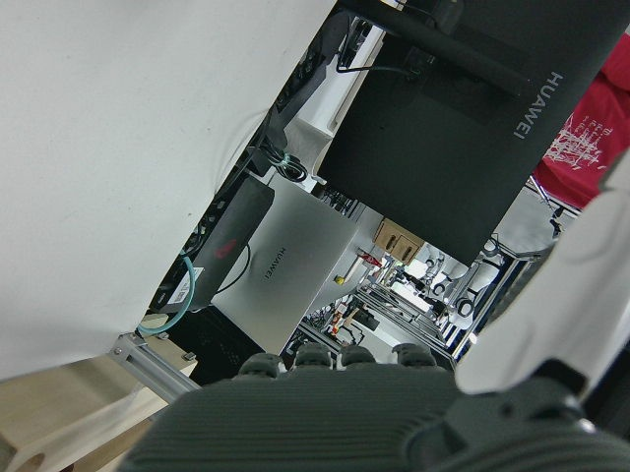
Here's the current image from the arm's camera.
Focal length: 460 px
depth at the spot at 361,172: 80 centimeters
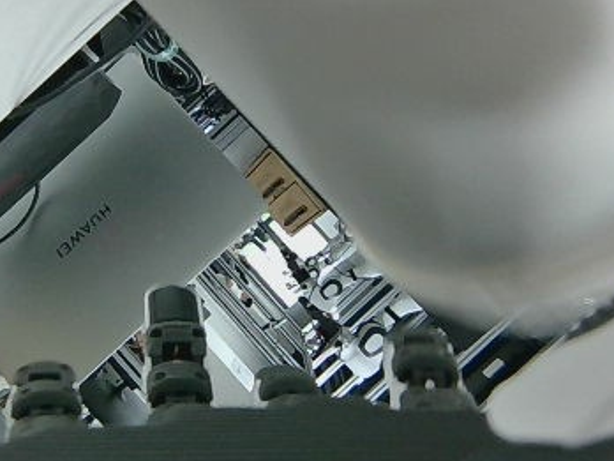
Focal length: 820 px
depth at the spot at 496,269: 18 centimeters
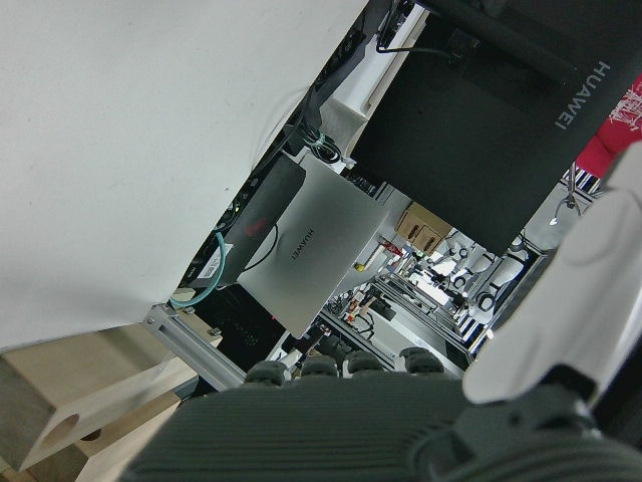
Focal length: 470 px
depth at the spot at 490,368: 8 centimeters
